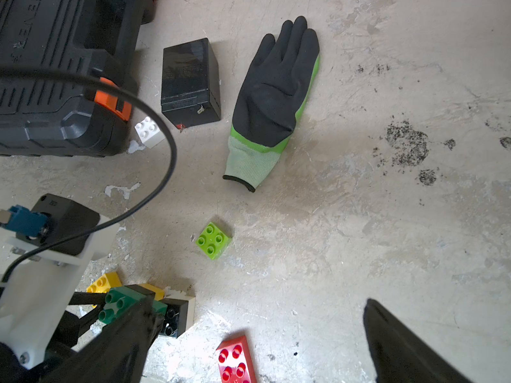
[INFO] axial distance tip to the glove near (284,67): 28 cm
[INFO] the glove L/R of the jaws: right
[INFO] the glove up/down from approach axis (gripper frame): up 9 cm
